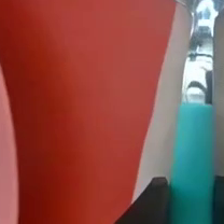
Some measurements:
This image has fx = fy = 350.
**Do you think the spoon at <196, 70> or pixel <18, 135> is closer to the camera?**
Depth-wise, of the spoon at <196, 70> and pixel <18, 135>, the nearer is the spoon at <196, 70>.

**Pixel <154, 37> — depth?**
In this image, the depth of pixel <154, 37> is roughly 12 cm.

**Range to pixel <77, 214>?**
In camera coordinates, pixel <77, 214> has a depth of 13 cm.

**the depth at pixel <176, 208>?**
The distance between the lens and pixel <176, 208> is 9 cm.

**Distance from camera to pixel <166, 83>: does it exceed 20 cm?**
no

